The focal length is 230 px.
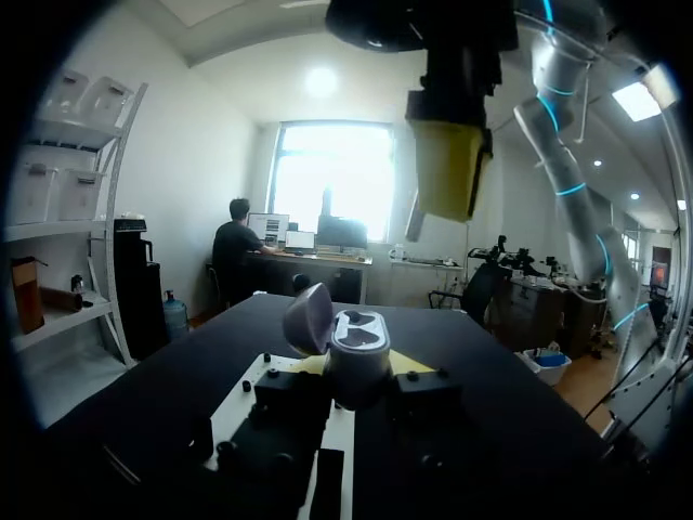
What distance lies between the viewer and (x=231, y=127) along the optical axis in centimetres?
196.1

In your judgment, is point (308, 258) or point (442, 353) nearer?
point (442, 353)

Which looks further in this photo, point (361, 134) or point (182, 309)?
point (361, 134)

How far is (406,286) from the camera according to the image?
2.611m

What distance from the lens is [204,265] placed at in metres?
1.980

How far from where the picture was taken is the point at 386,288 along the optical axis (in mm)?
2637

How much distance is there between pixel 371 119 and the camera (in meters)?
2.417

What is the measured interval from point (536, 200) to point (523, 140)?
865 mm

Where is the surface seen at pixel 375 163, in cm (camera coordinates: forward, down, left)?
(254.6, -122.3, -22.1)

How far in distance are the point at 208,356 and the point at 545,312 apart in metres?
1.846

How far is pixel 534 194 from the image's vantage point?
231.0cm

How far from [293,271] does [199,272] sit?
3.328 ft

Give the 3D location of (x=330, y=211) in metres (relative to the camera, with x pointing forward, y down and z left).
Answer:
(2.678, -0.637, 0.312)

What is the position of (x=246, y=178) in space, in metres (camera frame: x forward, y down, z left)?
(2.528, -1.110, 1.415)

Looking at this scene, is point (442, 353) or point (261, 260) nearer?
point (442, 353)

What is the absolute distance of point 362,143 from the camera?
2.529 meters

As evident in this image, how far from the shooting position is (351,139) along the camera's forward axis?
253.3 cm

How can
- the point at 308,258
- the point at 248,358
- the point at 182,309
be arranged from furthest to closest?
the point at 308,258 → the point at 182,309 → the point at 248,358

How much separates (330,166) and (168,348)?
2.686 metres

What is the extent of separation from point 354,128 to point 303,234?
4.891ft

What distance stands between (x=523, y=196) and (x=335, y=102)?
264.5 centimetres

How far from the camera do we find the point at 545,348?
1.137m

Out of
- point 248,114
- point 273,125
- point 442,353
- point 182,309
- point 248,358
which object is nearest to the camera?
point 248,358
